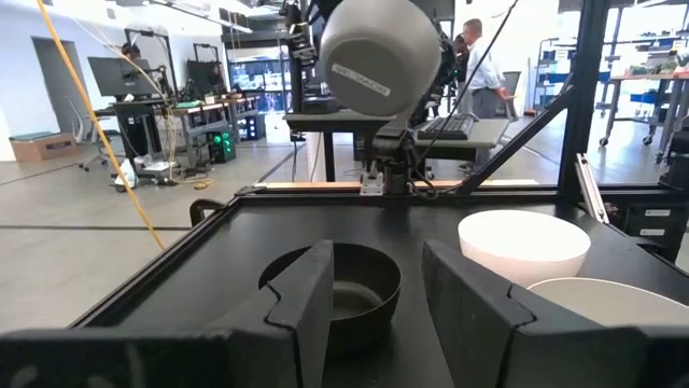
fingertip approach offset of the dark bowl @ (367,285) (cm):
28.9
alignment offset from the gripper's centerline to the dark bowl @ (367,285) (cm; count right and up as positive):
[1.5, -20.5]
